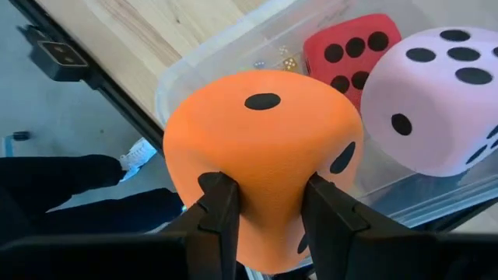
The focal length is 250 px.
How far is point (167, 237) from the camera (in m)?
0.036
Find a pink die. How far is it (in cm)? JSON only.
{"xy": [429, 98], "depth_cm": 16.0}
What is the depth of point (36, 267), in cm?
3.7
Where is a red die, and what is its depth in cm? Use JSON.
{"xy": [367, 33], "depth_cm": 22.1}
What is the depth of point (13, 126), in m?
1.407
